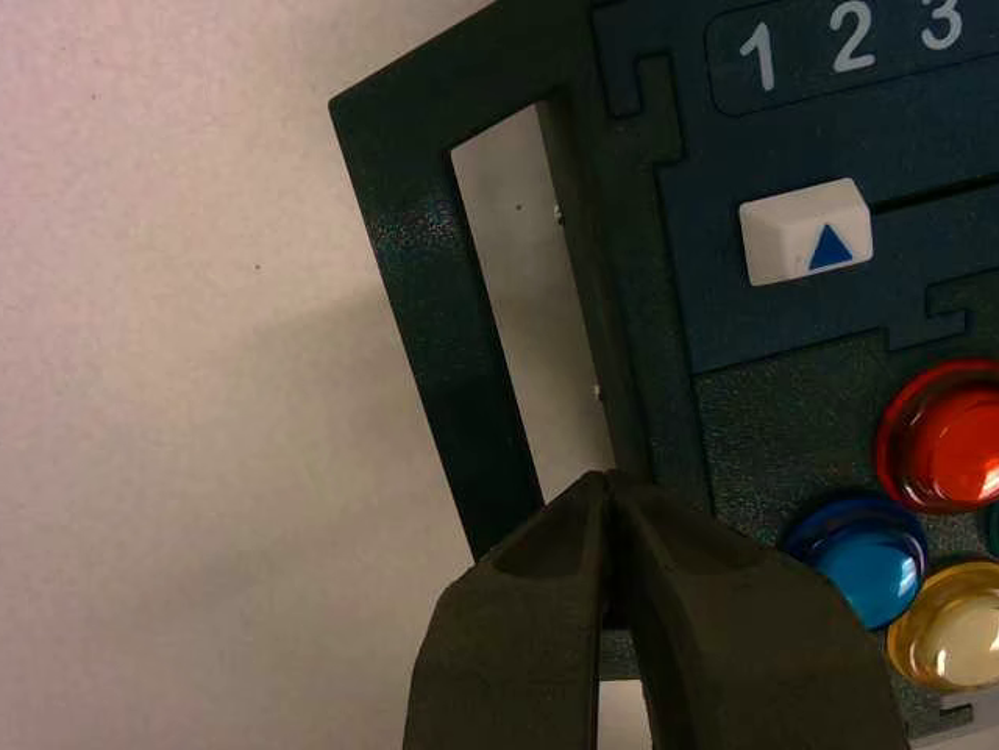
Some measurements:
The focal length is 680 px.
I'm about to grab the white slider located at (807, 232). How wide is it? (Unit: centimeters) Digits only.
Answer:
1.4
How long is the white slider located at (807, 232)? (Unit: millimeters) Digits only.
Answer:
20
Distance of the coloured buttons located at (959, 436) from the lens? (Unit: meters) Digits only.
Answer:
0.123
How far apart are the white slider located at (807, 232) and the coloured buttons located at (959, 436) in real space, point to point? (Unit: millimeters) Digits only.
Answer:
50
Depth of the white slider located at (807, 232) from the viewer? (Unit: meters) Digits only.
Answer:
0.106
